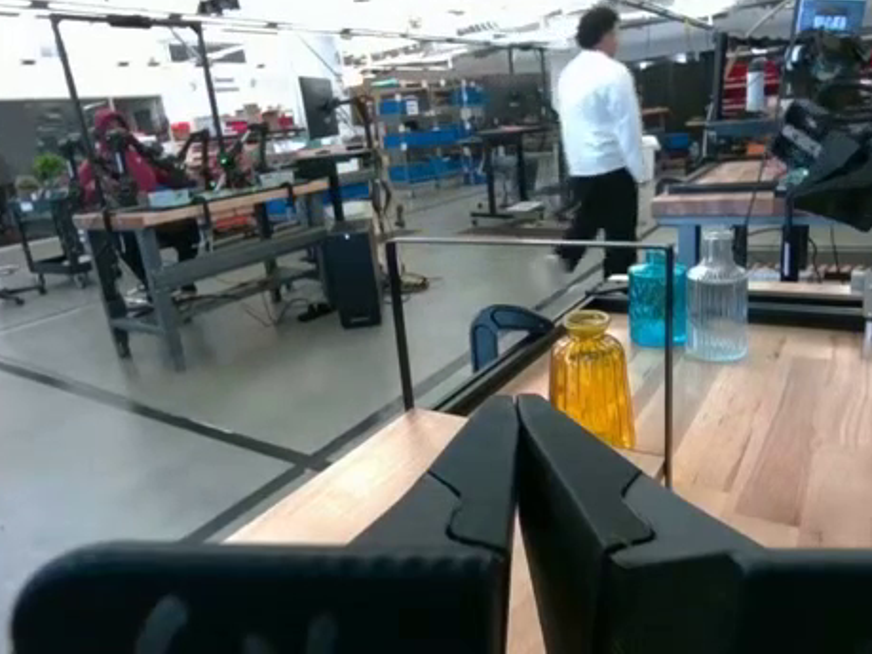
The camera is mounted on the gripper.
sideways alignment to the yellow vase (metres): right by 0.078
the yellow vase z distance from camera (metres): 0.444
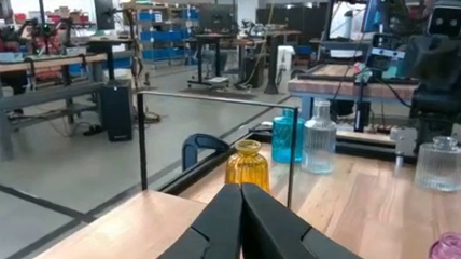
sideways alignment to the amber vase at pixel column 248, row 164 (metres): right by 0.036
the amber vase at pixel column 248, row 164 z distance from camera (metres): 0.452
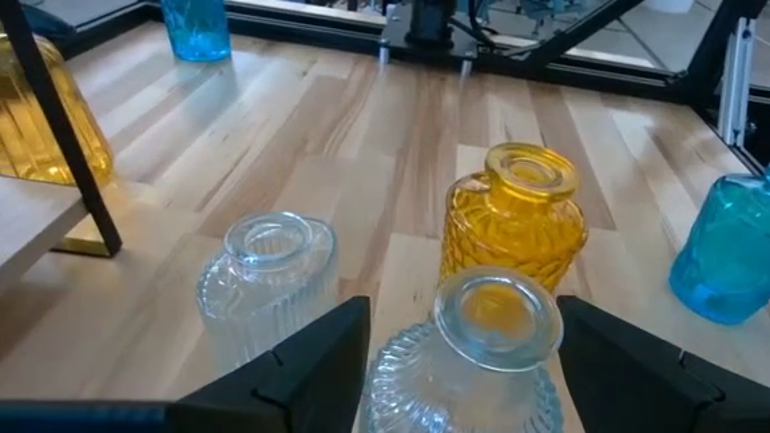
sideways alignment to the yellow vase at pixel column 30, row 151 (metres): left by 0.260
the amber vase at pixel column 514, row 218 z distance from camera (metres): 0.201
